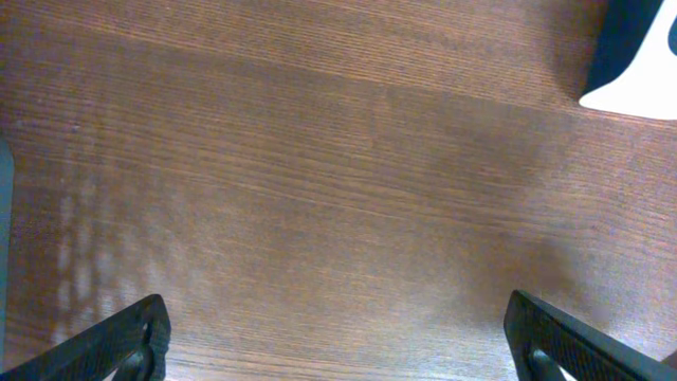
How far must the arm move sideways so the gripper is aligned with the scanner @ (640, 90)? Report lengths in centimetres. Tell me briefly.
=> Best guess: 20.2 cm right.
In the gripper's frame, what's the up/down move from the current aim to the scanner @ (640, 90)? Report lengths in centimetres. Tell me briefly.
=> Move 3.3 cm up.
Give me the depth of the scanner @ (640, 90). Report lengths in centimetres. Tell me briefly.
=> Looks like 22.8 cm.
